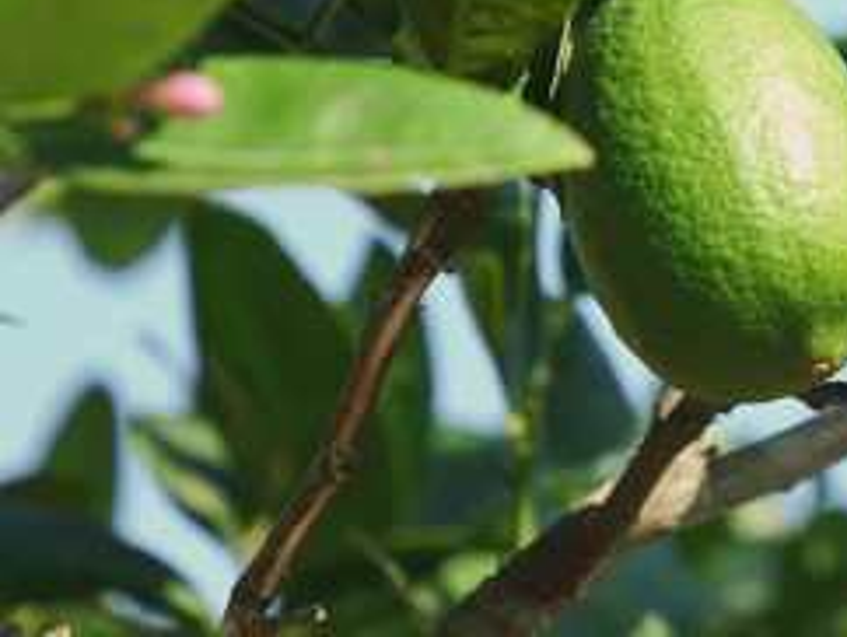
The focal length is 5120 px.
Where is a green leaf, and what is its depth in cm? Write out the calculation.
Position in the image: (334, 134)
Edges: (75, 162), (572, 134)
Size in pixels = sqrt((572 - 75)^2 + (162 - 134)^2) = 498 px
Real size ≈ 6.9 cm
Distance from the camera = focal length * real size / size in pixels = 5120 * 6.9 / 498 = 70.9 cm
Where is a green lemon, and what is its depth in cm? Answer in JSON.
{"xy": [729, 183], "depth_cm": 84.6}
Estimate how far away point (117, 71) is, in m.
0.70
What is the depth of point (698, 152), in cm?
85.1
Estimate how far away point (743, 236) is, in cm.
85.0
